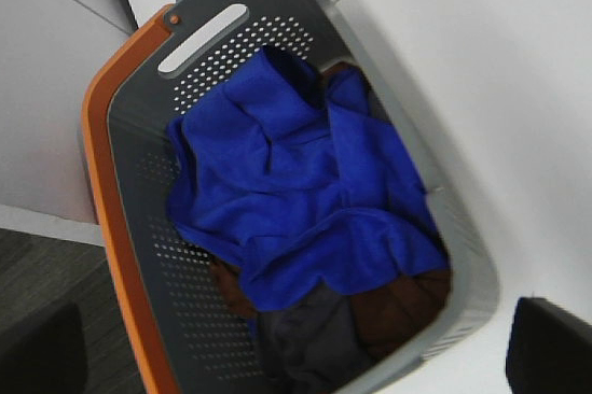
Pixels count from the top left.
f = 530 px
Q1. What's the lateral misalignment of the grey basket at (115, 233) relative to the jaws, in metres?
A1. Left by 0.15 m

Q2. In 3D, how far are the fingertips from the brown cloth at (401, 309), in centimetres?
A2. 36 cm

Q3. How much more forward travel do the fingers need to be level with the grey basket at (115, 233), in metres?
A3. 0.33 m

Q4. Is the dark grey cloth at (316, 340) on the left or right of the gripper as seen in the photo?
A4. Right

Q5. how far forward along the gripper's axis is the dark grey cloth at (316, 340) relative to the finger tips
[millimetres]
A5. 301 mm

